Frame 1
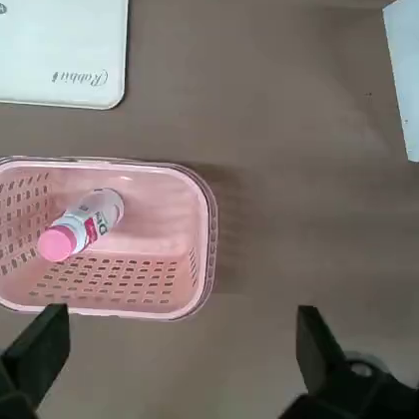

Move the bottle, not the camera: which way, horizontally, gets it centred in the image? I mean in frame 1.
right

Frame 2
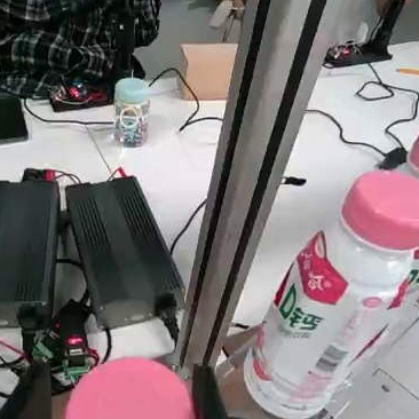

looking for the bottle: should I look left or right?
right

